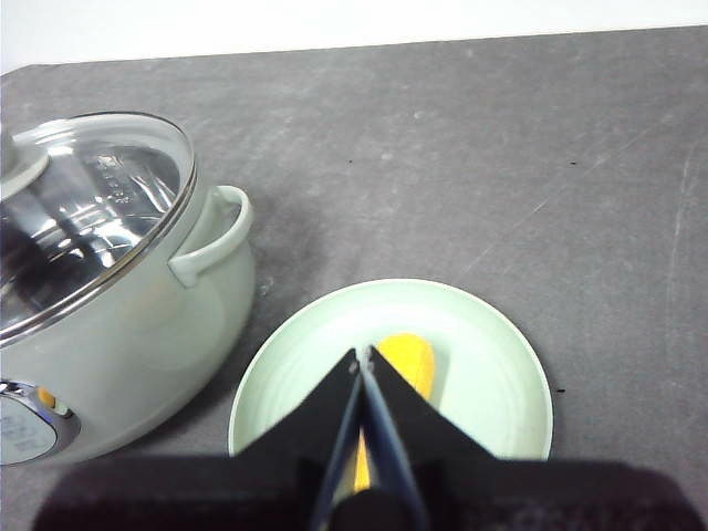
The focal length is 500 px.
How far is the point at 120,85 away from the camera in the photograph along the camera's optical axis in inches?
32.64

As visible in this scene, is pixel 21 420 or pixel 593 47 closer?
pixel 21 420

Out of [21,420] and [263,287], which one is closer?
[21,420]

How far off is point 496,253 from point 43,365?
325 millimetres

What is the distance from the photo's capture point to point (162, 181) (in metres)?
0.41

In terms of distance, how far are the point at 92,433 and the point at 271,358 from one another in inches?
4.65

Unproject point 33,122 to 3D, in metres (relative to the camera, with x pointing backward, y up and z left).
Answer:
(-0.786, 0.223, 0.517)

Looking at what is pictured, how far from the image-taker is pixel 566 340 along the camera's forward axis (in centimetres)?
35.0

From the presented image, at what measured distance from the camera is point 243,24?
79.3 cm

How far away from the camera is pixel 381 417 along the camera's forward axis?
95mm

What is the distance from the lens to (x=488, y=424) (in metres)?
0.31

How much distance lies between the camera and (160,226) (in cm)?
29.3

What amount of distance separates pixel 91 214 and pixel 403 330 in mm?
289

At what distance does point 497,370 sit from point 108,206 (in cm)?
34.8

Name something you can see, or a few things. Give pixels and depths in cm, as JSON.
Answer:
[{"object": "plate", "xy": [487, 366], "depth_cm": 33.9}, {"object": "corn", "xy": [412, 360], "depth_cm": 31.6}]

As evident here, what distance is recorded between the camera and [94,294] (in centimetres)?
26.9

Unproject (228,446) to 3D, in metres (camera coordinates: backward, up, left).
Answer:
(-0.341, -0.124, 0.091)

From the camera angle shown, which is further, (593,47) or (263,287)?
(593,47)
